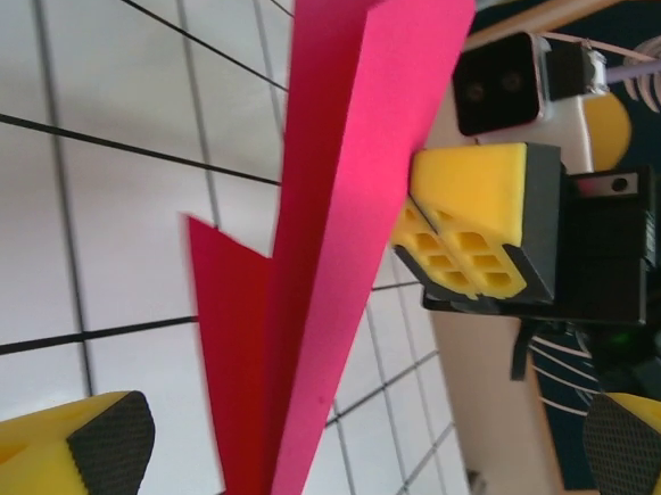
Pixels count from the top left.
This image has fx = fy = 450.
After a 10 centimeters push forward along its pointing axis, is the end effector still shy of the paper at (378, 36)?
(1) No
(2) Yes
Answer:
(1)
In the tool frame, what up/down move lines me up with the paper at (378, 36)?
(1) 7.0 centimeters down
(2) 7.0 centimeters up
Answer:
(2)
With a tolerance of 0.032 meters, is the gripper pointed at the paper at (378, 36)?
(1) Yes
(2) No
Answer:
(2)
